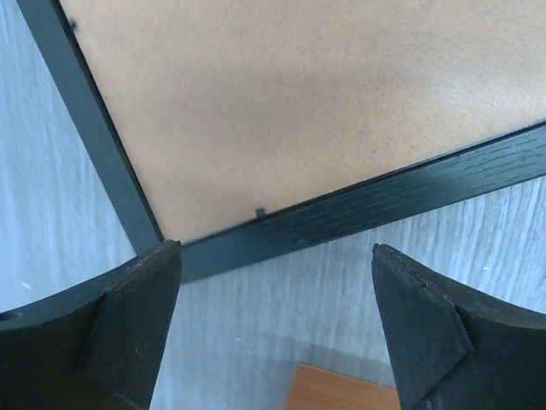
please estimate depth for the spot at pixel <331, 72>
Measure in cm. 16.6 centimeters
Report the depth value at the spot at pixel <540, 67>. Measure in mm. 145 millimeters
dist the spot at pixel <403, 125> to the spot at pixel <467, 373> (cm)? 11.7 centimeters
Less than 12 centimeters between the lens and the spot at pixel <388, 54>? No
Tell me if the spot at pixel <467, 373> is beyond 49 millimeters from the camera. Yes
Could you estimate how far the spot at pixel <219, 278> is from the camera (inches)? 8.2 inches
